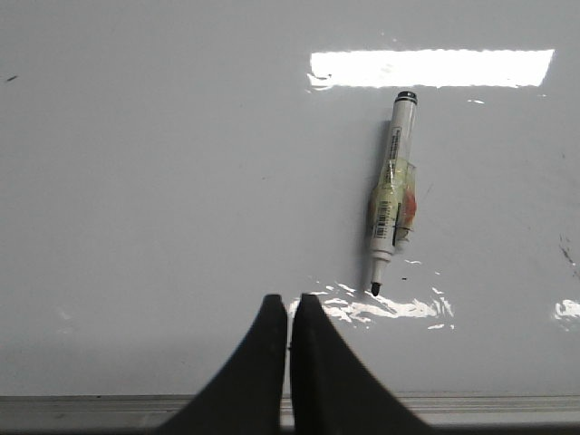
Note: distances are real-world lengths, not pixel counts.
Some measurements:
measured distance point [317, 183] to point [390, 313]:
3.8 inches
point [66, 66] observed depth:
12.3 inches
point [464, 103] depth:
12.8 inches
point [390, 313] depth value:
11.1 inches
